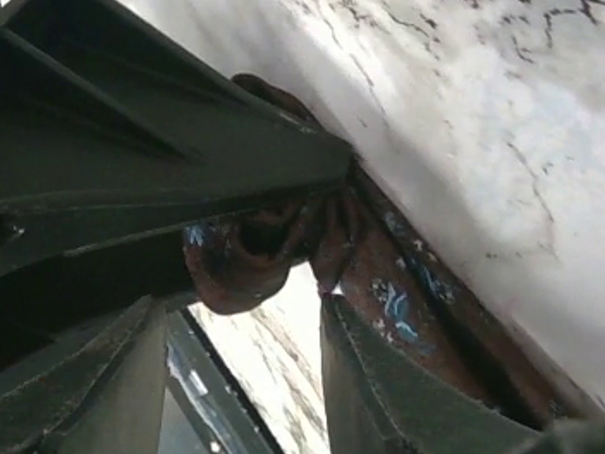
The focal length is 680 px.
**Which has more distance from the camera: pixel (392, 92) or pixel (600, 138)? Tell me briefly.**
Probably pixel (392, 92).

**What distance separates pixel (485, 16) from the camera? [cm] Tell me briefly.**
About 11.4 centimeters.

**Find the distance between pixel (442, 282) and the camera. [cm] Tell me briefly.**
15.5 centimeters.

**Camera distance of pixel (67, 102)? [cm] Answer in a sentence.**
That's 14.2 centimeters.

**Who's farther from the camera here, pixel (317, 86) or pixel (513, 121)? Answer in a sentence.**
The more distant is pixel (317, 86).

